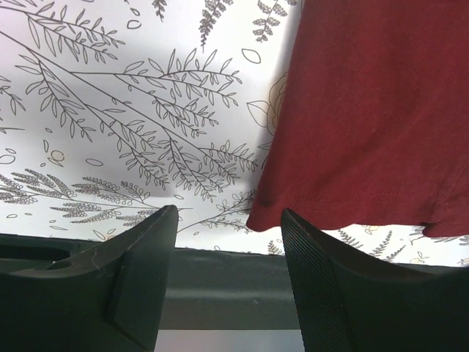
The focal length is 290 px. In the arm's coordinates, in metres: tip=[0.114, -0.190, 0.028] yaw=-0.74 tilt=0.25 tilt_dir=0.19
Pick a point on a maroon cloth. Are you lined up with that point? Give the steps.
Maroon cloth: pixel (370, 149)
Spot straight below the gripper: (221, 190)
Gap right in the picture ≈ 0.080 m
Gap up in the picture ≈ 0.024 m
Picture right, in the arm's axes = (cos(yaw), sin(yaw)) = (cos(-0.74), sin(-0.74)) = (0.738, -0.674)
Picture up, in the arm's axes = (-sin(yaw), cos(yaw)) = (0.674, 0.738)
Move = gap right × picture right + gap up × picture up = 0.080 × (0.738, -0.674) + 0.024 × (0.674, 0.738) = (0.075, -0.036) m
New position = tip + move = (0.114, -0.190) + (0.075, -0.036) = (0.189, -0.226) m
Distance to move = √(0.075² + (-0.036)²) = 0.083 m
Lined up (within 0.02 m)? 0.083 ≥ 0.02, so no
